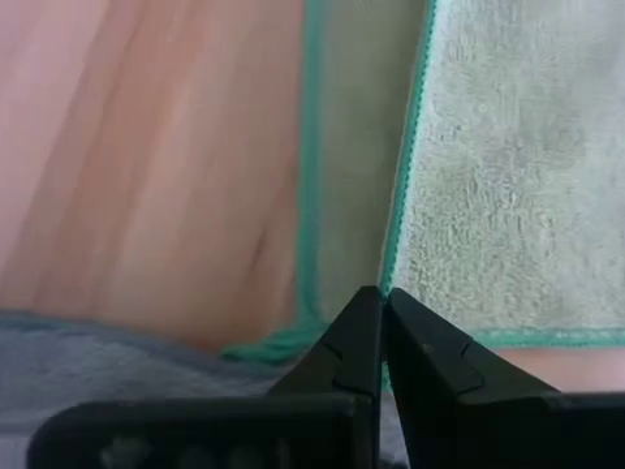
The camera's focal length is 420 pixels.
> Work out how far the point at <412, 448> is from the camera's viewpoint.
0.080 metres
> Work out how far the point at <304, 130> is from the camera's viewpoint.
0.131 metres
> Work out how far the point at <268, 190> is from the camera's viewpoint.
0.128 metres
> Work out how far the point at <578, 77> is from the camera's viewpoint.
0.131 metres
